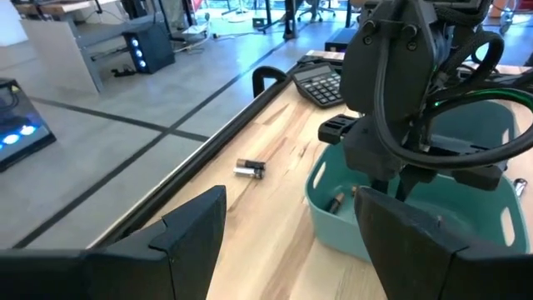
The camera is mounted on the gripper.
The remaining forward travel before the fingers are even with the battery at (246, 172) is 0.30 m.
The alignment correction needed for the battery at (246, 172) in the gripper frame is 0.05 m to the left and 0.12 m down.
